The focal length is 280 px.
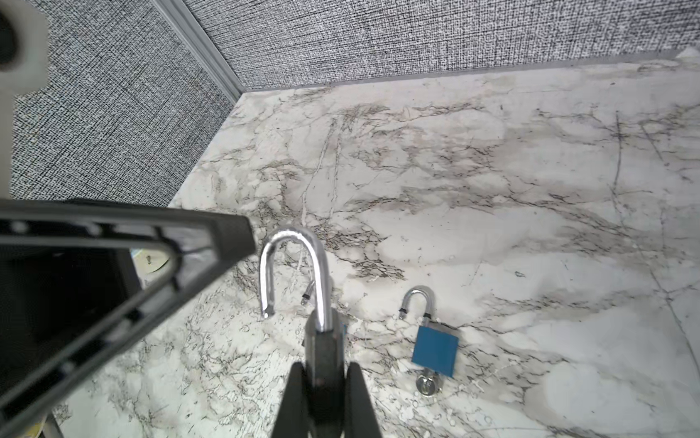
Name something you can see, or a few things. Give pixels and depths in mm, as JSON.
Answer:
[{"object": "black padlock", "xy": [324, 348], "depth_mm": 81}]

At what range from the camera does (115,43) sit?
53.0 cm

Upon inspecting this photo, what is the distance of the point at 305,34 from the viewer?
0.552 metres

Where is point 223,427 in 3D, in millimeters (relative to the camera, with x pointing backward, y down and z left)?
(-319, 231, 150)

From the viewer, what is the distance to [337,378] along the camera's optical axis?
81mm

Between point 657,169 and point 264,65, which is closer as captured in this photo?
point 657,169

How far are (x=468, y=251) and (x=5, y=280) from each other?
13.16 inches

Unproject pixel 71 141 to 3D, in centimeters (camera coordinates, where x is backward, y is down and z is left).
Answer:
(-49.4, -13.8, 53.0)

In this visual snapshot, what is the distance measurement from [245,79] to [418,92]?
49.1 centimetres

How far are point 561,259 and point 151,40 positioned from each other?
81.1 cm

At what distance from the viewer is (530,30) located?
0.405 m

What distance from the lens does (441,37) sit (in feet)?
1.506

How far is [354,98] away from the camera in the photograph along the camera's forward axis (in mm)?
523

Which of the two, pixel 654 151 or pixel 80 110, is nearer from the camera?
pixel 654 151

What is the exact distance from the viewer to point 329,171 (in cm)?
45.7

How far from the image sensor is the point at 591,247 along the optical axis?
10.94 inches

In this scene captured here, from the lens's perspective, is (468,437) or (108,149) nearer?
(468,437)

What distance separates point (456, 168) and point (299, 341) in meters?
0.285
